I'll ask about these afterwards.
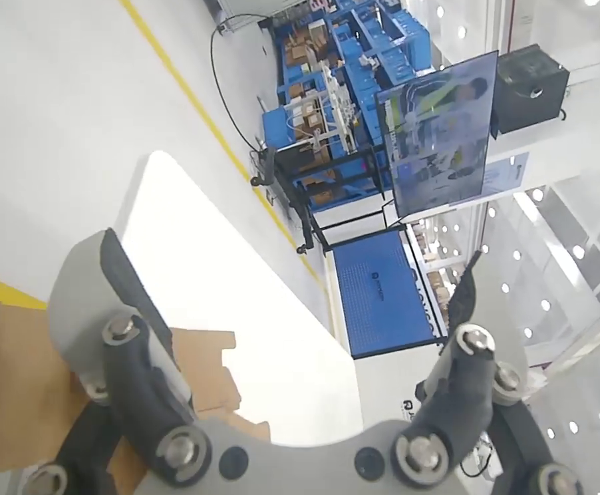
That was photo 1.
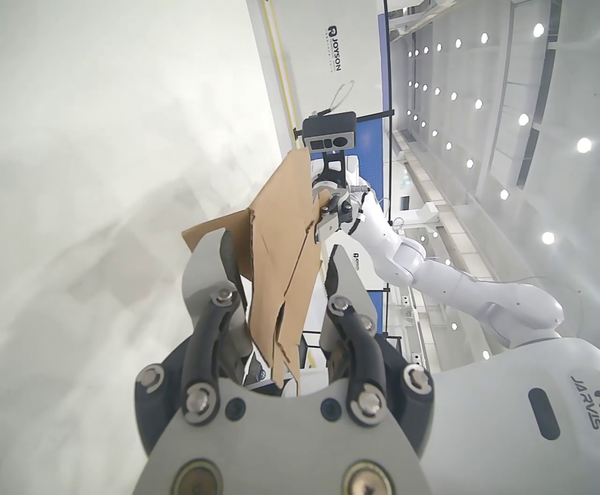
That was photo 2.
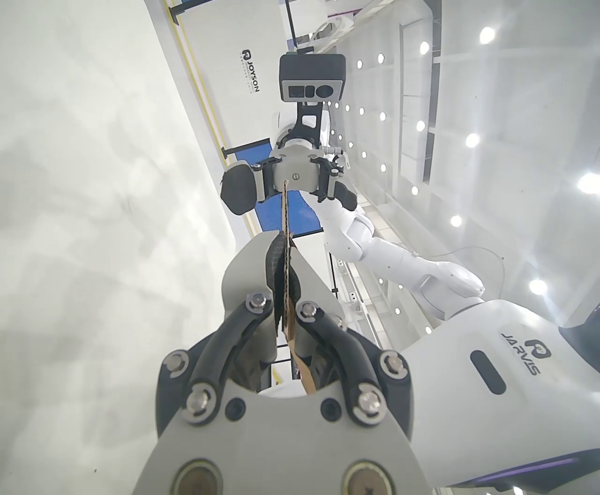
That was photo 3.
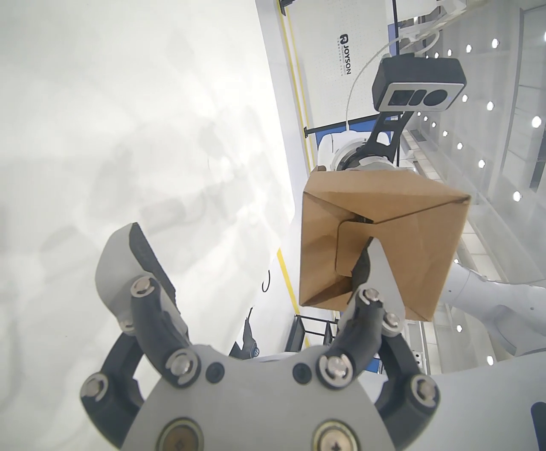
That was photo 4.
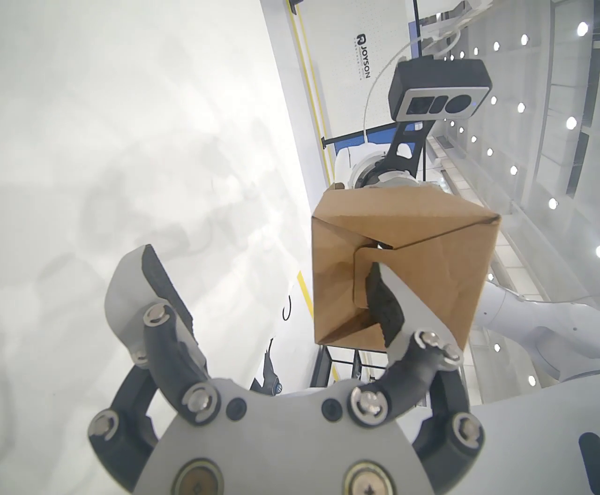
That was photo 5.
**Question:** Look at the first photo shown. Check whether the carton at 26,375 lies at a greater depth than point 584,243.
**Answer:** no

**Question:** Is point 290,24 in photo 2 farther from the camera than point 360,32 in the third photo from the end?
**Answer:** no

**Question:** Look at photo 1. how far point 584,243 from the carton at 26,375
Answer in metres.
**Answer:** 6.12

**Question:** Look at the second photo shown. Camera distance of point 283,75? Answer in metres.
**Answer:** 2.48

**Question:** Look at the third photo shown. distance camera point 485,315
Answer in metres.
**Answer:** 0.39

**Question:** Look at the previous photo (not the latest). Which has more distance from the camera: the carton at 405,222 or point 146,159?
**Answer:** point 146,159

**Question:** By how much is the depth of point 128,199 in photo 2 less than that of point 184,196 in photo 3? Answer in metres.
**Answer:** 0.23

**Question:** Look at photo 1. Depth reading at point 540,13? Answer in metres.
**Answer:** 4.37

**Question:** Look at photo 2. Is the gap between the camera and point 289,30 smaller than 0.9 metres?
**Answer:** no

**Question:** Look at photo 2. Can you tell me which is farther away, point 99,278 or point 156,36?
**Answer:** point 156,36

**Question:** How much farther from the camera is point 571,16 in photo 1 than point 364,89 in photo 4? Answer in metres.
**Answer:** 1.60

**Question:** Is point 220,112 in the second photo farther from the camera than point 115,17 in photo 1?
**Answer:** no

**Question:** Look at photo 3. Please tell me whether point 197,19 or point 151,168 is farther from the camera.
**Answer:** point 197,19

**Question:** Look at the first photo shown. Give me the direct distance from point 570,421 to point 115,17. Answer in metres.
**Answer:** 7.91

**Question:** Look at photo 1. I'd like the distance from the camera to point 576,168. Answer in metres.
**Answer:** 3.55

